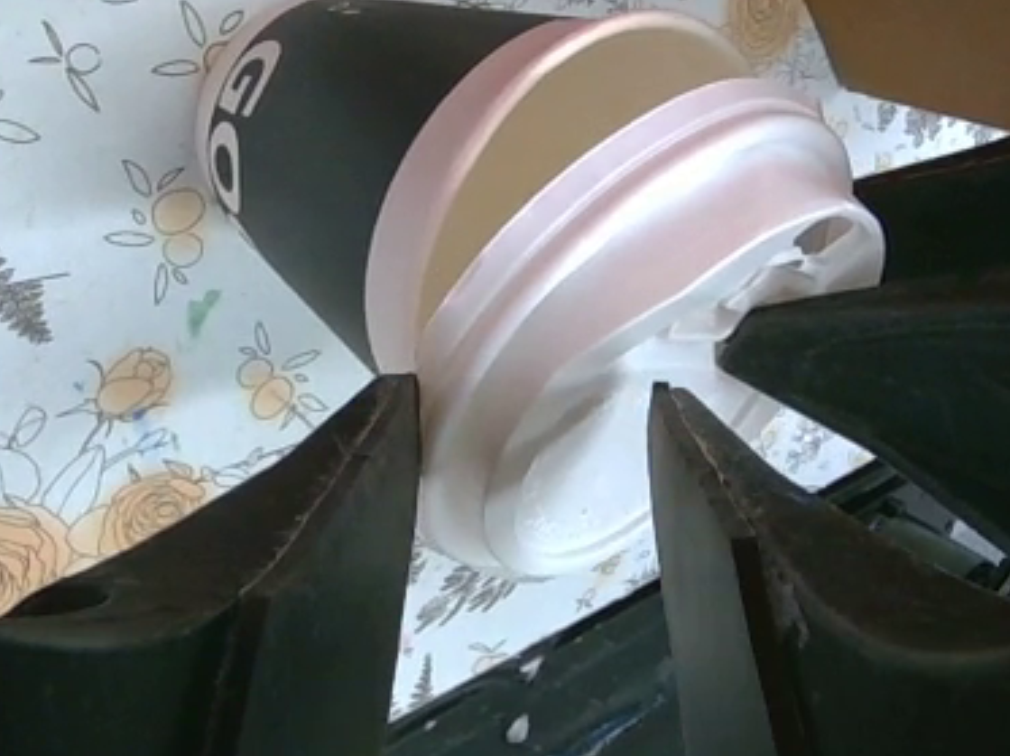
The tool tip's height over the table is 0.134 metres.
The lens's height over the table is 0.232 metres.
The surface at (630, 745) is 0.000 metres above the table.
